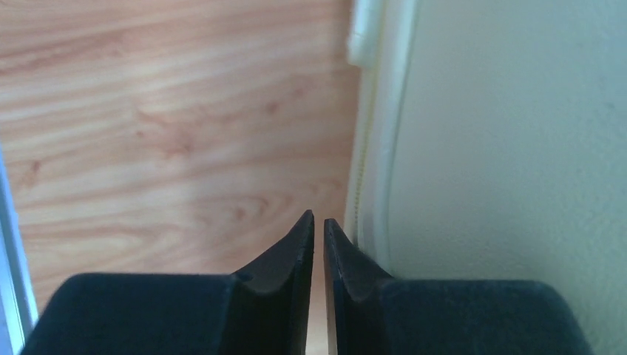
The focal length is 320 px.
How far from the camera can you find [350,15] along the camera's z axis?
0.24 meters

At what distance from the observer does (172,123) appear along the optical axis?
21.8 cm

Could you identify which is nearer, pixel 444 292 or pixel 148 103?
pixel 444 292

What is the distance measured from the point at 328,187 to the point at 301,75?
0.08 metres

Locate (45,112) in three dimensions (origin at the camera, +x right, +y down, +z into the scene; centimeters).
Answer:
(-18.1, -4.5, 20.8)

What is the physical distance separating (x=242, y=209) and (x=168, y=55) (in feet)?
0.39

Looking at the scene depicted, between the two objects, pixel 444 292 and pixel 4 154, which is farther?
pixel 4 154

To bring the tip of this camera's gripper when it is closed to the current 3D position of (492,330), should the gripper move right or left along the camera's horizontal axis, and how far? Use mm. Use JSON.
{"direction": "right", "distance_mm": 18}

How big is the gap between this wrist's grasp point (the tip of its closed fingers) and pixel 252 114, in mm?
110

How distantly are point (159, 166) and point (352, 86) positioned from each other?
0.15 metres

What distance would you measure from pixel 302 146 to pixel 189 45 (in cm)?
10.5

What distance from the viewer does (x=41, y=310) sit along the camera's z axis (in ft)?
0.67

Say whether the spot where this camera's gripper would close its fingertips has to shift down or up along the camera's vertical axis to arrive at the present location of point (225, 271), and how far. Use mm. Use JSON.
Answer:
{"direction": "down", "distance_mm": 44}

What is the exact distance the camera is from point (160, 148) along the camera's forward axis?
216 mm

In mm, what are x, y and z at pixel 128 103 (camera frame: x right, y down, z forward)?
(-129, -52, 215)

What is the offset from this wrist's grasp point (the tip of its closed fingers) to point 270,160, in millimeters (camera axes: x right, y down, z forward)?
(-34, -33, 76)

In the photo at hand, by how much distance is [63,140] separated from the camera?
209 mm

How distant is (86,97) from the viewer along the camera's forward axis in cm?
21.1

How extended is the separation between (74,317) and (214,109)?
0.679ft

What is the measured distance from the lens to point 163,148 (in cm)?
21.7

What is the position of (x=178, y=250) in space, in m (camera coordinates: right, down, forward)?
(-0.095, 0.047, 0.216)

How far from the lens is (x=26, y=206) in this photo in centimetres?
20.5

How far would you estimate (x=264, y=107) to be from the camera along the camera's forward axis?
22.6 centimetres

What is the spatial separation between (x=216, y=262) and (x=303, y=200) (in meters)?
0.07

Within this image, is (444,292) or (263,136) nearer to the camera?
(444,292)
